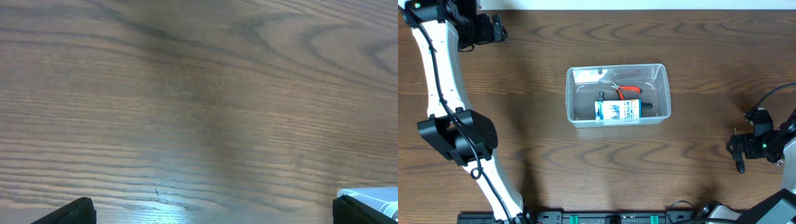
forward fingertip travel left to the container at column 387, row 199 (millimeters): 201
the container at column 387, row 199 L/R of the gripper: right
